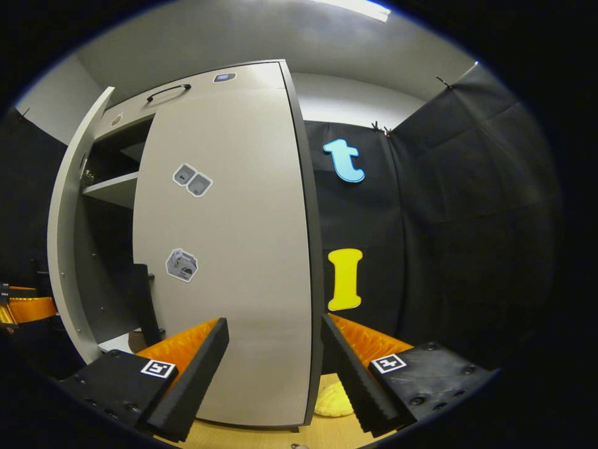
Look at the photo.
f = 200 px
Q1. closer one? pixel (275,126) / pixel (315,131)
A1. pixel (275,126)

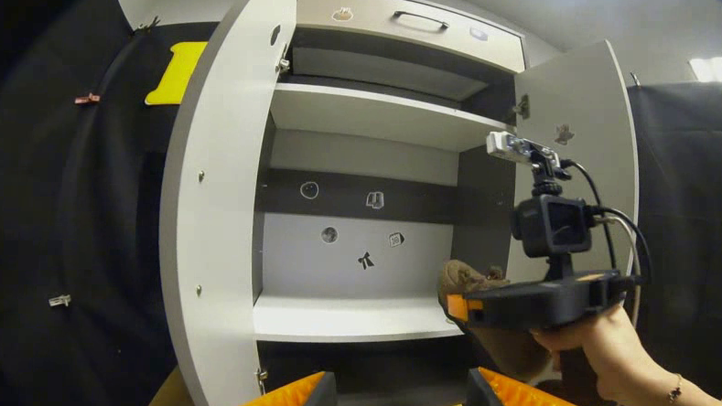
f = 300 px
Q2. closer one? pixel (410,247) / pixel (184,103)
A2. pixel (184,103)

